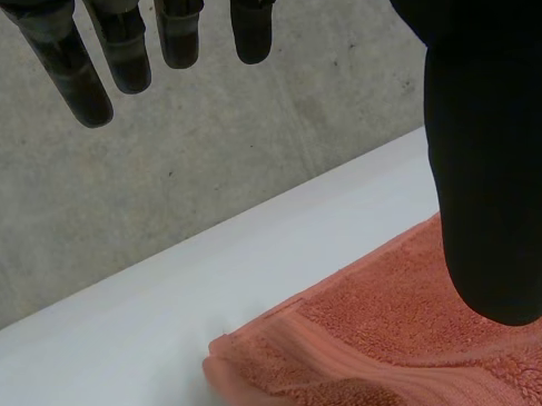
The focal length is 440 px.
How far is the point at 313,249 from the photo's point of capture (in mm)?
429

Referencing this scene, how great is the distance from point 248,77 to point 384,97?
23.3 centimetres

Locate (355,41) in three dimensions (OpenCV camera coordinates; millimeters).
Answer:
(135, -257, 713)

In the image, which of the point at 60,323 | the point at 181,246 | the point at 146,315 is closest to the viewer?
the point at 146,315

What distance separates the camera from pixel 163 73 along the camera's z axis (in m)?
0.63

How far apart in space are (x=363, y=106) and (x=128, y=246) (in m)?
0.43

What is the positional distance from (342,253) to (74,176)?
41.4 centimetres

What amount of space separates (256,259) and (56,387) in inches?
8.68

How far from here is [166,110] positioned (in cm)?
63.9

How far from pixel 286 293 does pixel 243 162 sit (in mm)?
353

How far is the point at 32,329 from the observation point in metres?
0.55

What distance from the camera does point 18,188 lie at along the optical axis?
0.59 meters

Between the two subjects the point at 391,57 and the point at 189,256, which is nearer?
the point at 189,256

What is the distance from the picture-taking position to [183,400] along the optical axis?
0.28 metres

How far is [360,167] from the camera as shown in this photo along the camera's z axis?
659 millimetres

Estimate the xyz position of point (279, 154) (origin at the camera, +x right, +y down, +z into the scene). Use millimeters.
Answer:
(14, -77, 698)

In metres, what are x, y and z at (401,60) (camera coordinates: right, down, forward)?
(0.216, -0.236, 0.740)

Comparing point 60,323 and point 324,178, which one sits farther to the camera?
point 324,178

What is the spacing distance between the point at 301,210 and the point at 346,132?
0.720 ft

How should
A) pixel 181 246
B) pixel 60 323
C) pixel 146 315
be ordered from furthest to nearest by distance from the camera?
pixel 181 246 > pixel 60 323 > pixel 146 315

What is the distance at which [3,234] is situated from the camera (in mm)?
594

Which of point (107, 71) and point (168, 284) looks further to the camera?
point (107, 71)

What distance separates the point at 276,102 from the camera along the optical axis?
27.03 inches
